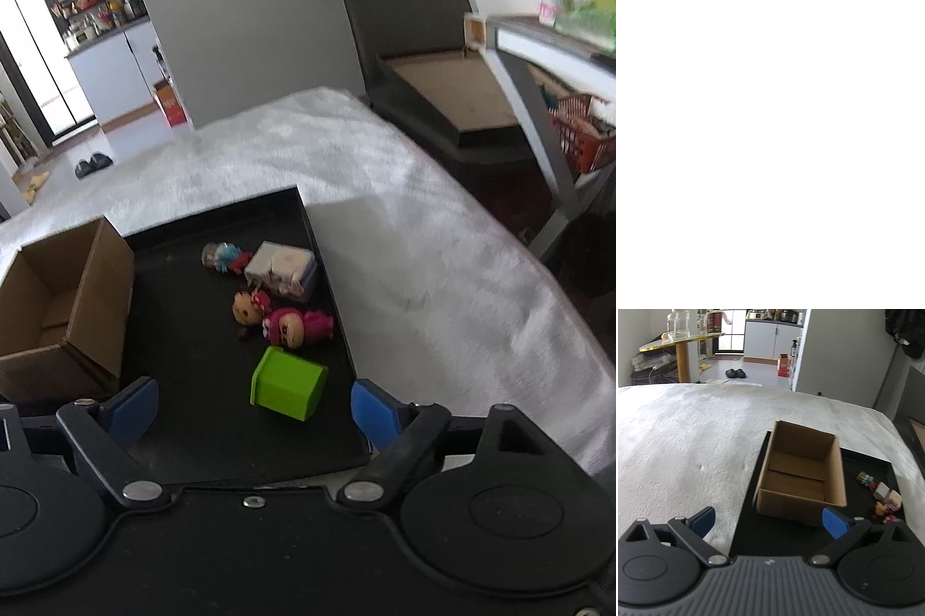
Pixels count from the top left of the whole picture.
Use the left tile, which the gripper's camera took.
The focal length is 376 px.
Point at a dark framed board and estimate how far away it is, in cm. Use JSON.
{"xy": [446, 92], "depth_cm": 58.3}
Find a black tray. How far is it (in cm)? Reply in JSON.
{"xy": [194, 354], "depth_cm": 37.7}
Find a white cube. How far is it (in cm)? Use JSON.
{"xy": [282, 268], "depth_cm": 37.0}
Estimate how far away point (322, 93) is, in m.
0.752
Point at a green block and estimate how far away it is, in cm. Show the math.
Pixel: (287, 384)
Endpoints: (278, 413), (297, 356)
Apparent size = sqrt((297 - 278)^2 + (413 - 356)^2) = 60 px
Physical size ≈ 4.8 cm
Distance = focal length * physical size / apparent size = 376 * 4.8 / 60 = 30.1 cm
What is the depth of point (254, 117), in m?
0.765
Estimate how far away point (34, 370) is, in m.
0.318
